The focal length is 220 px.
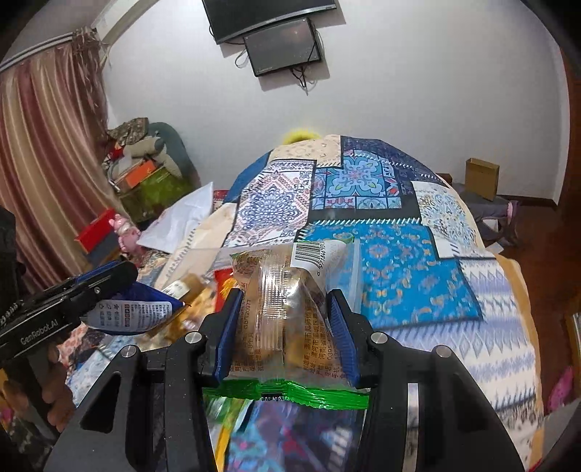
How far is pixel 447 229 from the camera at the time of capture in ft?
1.04

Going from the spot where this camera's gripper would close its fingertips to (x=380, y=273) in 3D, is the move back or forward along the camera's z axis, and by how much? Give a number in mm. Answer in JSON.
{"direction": "forward", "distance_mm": 151}

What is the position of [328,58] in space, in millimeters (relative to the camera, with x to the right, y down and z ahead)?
(243, -996, 909)

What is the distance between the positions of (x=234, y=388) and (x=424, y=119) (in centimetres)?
142.7

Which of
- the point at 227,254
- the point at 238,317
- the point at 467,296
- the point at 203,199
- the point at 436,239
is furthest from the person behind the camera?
the point at 203,199

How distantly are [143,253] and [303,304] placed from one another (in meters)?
1.02

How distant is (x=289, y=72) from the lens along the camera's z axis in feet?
3.35

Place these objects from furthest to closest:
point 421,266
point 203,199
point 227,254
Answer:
point 203,199 > point 227,254 > point 421,266

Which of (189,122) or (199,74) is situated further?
(189,122)

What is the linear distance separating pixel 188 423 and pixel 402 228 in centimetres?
37.7

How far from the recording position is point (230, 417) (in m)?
0.17

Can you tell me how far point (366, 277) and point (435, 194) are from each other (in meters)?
0.29

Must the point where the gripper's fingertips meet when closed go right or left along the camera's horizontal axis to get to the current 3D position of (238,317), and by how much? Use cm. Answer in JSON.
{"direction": "left", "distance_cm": 2.2}

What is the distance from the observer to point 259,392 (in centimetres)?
8.1

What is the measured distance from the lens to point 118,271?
132 mm

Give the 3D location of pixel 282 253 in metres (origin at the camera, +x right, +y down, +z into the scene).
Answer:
(-0.001, 0.006, 0.106)

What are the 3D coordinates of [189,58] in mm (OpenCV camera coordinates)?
(-640, -1234, 1039)

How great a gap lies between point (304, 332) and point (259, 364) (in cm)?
2.4

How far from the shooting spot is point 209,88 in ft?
3.88

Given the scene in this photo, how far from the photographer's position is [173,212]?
0.98 meters

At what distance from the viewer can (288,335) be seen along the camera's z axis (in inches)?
3.38

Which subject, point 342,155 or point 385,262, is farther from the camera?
point 342,155

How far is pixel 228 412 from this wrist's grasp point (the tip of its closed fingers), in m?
0.15

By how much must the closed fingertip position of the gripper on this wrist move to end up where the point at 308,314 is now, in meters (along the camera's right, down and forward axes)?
(0.009, -0.006, -0.038)

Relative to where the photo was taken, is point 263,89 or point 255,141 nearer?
point 263,89

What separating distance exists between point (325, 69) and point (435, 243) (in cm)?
116.0

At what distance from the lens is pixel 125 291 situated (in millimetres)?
136
